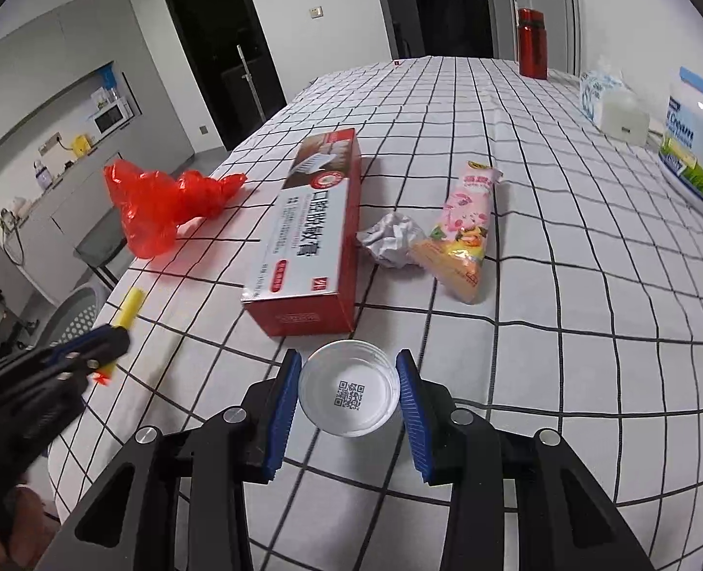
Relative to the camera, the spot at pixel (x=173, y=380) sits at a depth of 16.1 centimetres.
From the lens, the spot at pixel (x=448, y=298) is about 16.1 centimetres away.
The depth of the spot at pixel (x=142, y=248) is 21.8 centimetres.
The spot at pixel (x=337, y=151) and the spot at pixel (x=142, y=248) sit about 19.2 centimetres from each other.
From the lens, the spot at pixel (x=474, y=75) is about 49.4 centimetres away.
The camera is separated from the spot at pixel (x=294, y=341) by 16.4 centimetres.
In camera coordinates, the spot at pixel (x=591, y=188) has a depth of 20.1 centimetres.
